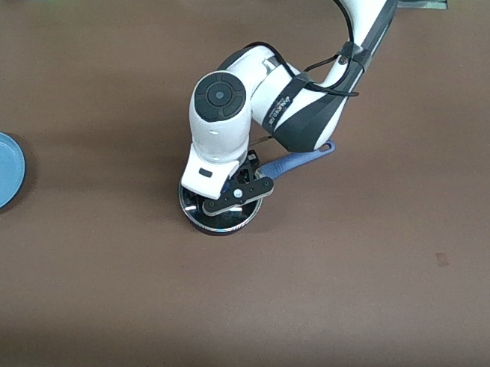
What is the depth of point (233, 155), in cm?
72.7
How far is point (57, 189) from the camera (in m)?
1.086
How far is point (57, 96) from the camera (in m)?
1.165
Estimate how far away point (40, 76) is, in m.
1.184
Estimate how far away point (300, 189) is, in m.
1.090
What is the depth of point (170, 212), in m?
1.075
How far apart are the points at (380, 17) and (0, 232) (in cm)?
86.8
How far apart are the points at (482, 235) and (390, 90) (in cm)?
38.2
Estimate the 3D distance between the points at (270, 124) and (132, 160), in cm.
49.9
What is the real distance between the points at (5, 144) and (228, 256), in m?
0.565
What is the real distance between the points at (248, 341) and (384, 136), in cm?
55.4
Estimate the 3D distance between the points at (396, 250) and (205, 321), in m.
0.437
